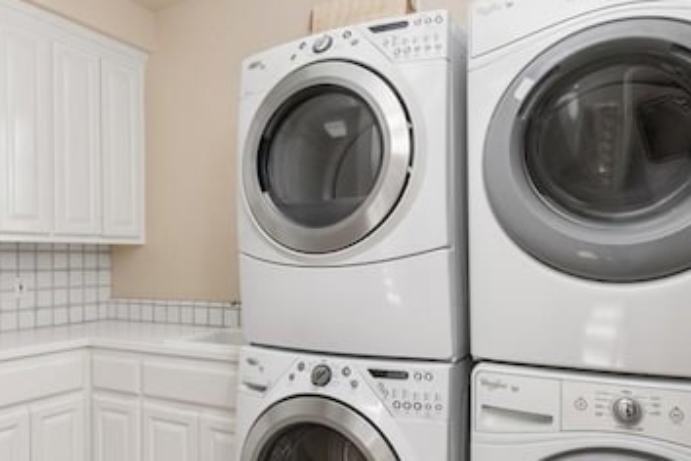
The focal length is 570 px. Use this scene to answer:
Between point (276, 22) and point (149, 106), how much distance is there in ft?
2.89

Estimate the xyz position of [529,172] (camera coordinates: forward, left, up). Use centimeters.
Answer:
(141, -43, 13)

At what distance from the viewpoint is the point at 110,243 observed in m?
2.91

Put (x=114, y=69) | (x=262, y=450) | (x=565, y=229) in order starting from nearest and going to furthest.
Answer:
1. (x=565, y=229)
2. (x=262, y=450)
3. (x=114, y=69)

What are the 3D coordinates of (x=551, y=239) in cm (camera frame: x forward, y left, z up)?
(132, -45, -2)

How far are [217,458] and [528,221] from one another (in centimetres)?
145

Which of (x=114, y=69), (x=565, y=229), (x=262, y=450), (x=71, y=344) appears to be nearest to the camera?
(x=565, y=229)

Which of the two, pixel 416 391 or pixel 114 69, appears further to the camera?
pixel 114 69

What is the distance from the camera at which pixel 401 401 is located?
4.81ft

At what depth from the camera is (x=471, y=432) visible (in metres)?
1.41

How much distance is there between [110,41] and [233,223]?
114 cm

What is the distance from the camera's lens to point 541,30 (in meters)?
1.38

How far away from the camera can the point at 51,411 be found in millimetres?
2219

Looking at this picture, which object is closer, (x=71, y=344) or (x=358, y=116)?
(x=358, y=116)

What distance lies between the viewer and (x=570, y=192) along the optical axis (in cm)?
139

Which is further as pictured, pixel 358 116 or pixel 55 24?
pixel 55 24

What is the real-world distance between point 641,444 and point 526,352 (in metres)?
0.28

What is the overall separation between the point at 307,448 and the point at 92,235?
1715mm

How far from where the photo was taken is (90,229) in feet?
9.01

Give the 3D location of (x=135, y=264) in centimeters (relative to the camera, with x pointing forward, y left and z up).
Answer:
(312, 119, -20)

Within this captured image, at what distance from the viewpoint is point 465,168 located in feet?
5.12

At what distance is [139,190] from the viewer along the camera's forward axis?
3.05 m

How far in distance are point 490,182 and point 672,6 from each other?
49cm
